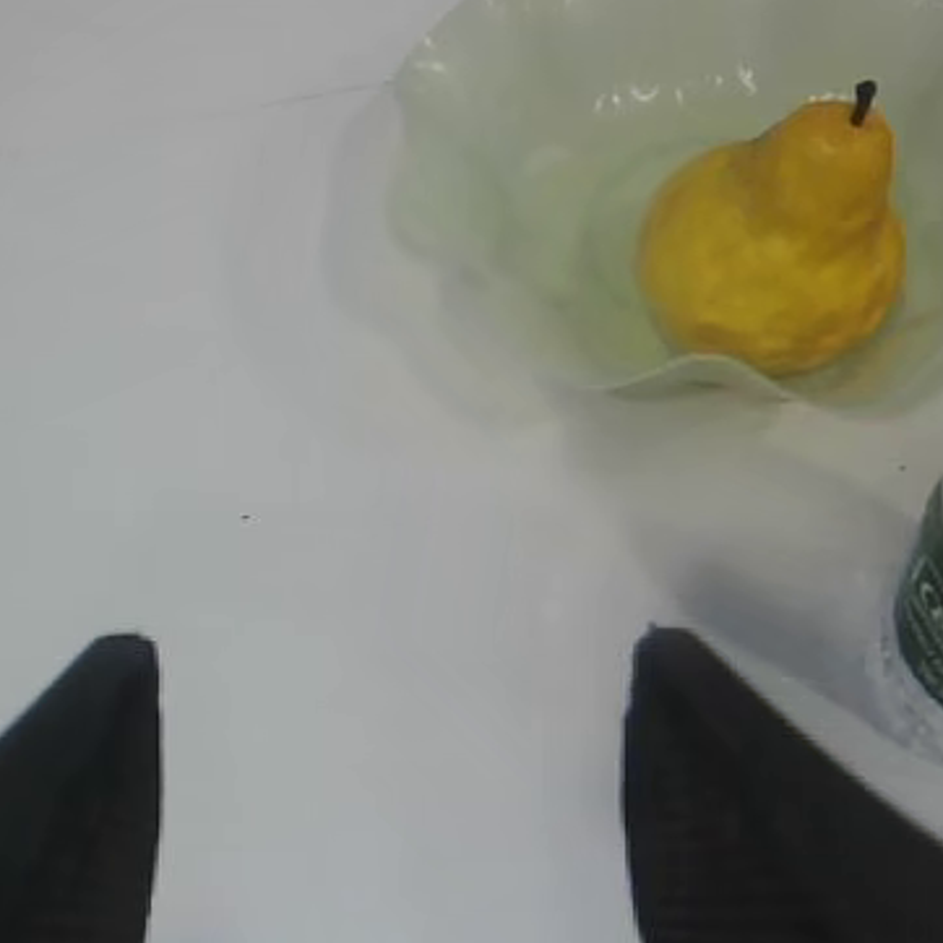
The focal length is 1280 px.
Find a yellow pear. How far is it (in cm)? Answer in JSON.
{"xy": [772, 243], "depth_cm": 34.9}
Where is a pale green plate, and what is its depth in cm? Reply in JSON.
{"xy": [652, 37], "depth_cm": 46.4}
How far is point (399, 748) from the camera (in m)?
0.340
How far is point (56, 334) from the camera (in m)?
0.446
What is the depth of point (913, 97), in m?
0.437
